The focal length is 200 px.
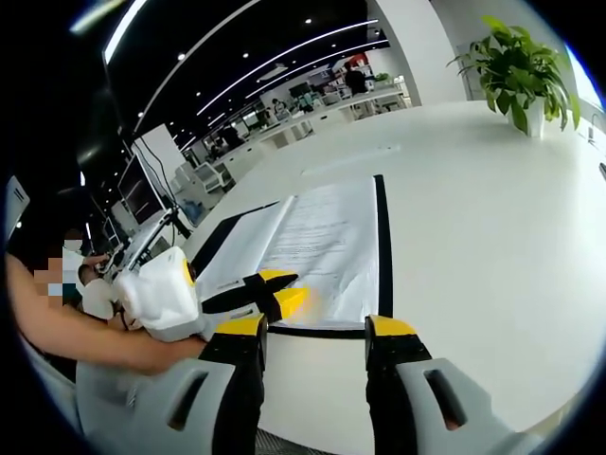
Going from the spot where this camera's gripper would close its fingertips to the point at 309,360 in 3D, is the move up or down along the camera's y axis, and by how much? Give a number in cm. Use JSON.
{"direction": "down", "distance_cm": 6.8}

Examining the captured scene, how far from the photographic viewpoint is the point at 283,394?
14.8 centimetres

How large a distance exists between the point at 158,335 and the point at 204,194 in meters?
3.665

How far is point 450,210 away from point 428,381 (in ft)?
0.840

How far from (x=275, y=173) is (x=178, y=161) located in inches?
173.86

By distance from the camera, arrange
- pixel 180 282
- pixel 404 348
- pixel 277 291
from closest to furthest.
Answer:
pixel 404 348, pixel 180 282, pixel 277 291

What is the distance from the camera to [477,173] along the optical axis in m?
0.255

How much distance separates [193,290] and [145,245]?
1.673 ft

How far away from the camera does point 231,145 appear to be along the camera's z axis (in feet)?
13.990

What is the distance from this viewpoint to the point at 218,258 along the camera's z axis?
0.416 meters

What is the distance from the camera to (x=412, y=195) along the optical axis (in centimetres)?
29.5

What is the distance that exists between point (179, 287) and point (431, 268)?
24.6cm

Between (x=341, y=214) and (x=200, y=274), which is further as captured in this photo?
(x=200, y=274)

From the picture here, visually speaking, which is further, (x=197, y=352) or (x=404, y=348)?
(x=197, y=352)

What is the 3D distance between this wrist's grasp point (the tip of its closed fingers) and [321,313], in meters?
0.076

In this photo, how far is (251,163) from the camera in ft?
8.573

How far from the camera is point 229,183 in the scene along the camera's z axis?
10.427 feet

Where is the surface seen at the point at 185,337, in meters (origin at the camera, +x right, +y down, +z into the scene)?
(-0.120, 0.101, 0.143)

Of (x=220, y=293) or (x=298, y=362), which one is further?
(x=220, y=293)

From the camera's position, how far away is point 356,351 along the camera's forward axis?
0.161 meters

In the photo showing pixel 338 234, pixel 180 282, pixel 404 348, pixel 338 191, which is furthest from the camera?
pixel 338 191

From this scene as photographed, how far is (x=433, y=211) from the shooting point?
0.248 metres

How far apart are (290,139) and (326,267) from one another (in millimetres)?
3474

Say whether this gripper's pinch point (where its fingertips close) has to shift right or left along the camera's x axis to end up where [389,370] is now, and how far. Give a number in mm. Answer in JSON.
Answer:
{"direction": "right", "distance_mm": 25}

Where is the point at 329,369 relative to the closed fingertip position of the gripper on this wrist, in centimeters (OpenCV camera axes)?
(1.4, 6.8, 3.1)

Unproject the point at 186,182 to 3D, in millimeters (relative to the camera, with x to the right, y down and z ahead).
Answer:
(-2380, -941, 3201)

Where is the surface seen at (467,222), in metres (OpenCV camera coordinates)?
(0.206, -0.013, 0.205)
